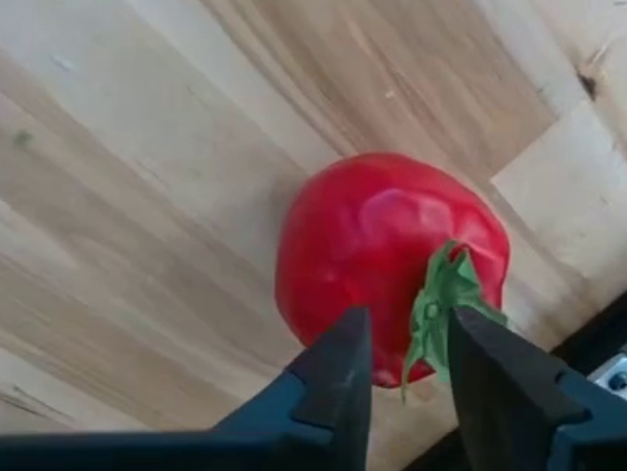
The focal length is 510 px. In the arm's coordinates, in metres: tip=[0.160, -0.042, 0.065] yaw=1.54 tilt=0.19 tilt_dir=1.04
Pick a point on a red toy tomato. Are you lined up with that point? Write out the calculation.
Red toy tomato: at (386, 270)
Where the gripper would land: (399, 278)
Error right in the picture: about -0.003 m
Error up in the picture: about 0.002 m
Picture right, in the arm's axes = (cos(yaw), sin(yaw)) = (cos(1.54), sin(1.54)) = (0.031, 1.000)
Picture up, in the arm's axes = (-sin(yaw), cos(yaw)) = (-1.000, 0.031)
Move = error right * picture right + error up * picture up = -0.003 * (0.031, 1.000) + 0.002 * (-1.000, 0.031) = (-0.002, -0.003) m
Target = tip + move = (0.160, -0.042) + (-0.002, -0.003) = (0.158, -0.045) m
Length of the move = sqrt((-0.002)^2 + (-0.003)^2) = 0.004 m
Lined up (within 0.02 m)? 0.004 < 0.02, so yes
